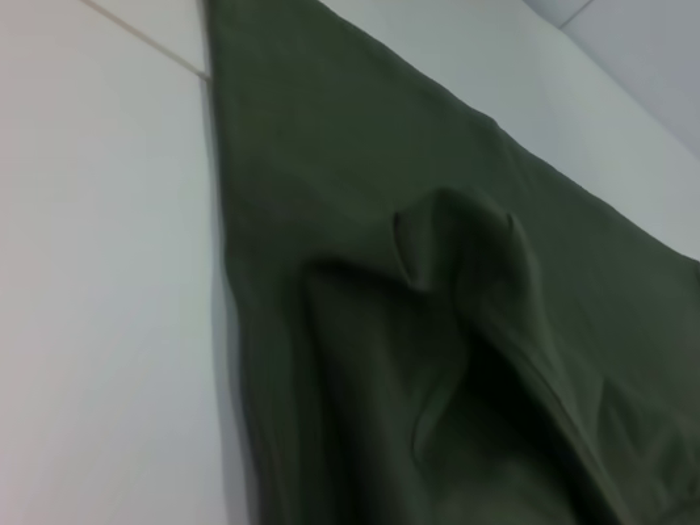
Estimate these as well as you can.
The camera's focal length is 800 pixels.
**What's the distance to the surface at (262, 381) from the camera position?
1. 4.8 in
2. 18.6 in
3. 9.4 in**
3

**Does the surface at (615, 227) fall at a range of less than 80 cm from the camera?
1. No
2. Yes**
2

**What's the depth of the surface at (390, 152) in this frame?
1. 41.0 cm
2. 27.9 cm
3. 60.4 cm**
1

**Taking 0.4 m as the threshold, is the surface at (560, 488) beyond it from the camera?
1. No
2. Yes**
1

